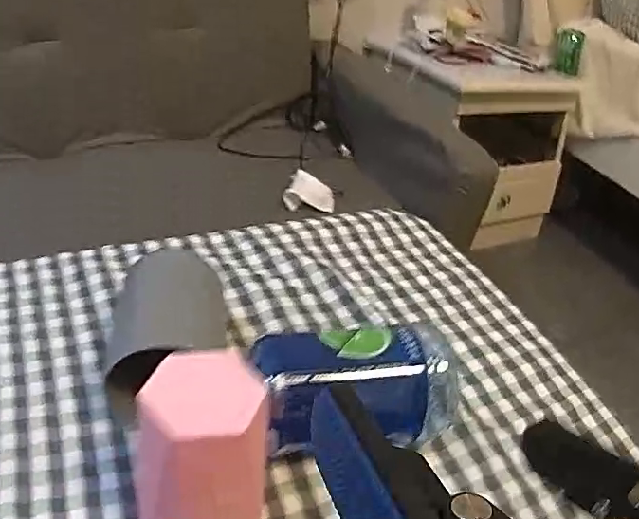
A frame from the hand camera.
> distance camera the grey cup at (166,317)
0.308 meters.
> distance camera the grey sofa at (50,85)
1.016 meters.
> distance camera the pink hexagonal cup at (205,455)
0.218 meters.
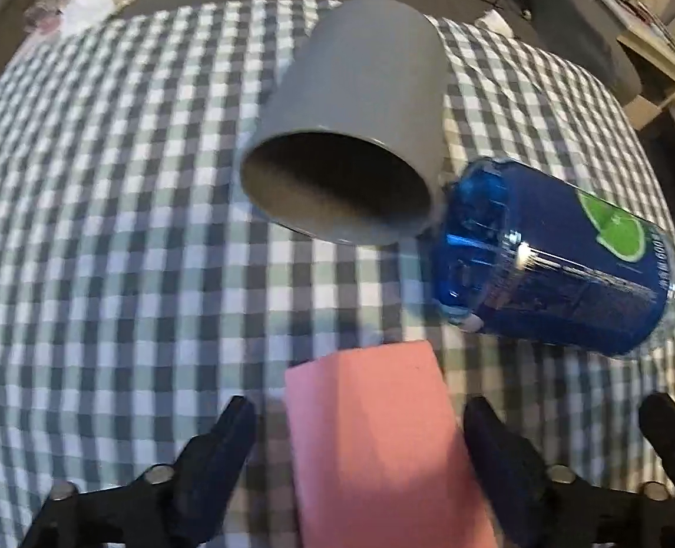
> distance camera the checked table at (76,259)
0.139 meters.
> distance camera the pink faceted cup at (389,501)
0.080 meters.
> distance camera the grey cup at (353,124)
0.096 meters.
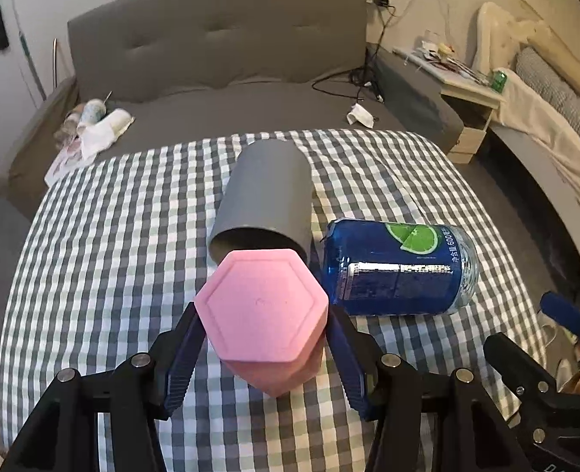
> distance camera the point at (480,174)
1.187 meters.
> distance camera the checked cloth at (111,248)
0.214 meters.
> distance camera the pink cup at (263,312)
0.095 meters.
